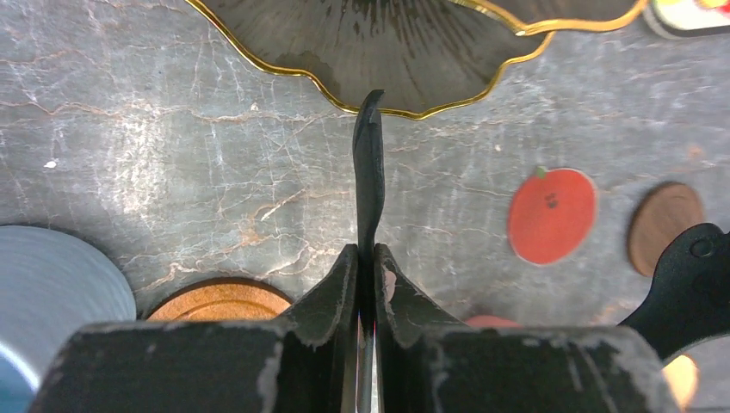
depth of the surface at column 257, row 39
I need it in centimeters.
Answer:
17.4 centimeters, roughly.
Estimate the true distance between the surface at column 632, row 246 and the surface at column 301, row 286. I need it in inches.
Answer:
roughly 11.3 inches
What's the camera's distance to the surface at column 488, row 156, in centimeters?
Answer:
Depth: 26.8 centimeters.
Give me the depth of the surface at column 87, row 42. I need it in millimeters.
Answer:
The camera is 183 millimeters from the surface at column 87, row 42.
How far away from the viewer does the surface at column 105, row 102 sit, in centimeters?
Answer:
About 19.0 centimeters from the camera.
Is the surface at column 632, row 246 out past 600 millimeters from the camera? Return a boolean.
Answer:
False
